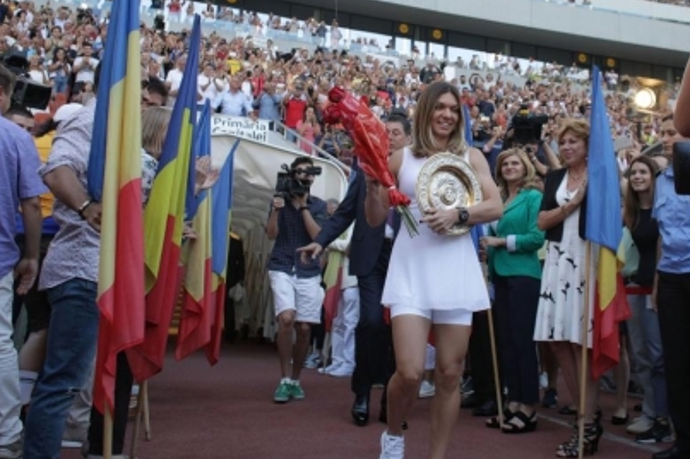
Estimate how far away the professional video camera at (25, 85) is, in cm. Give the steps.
Edge pixels: (19, 53), (33, 111)
Physical size ≈ 34.3 cm
Size in pixels = √((33 - 19)² + (111 - 53)²) = 60 px
Focal length ≈ 800 px
Depth = focal length × physical size / size in pixels = 800 × 34.3 / 60 = 457.3 cm
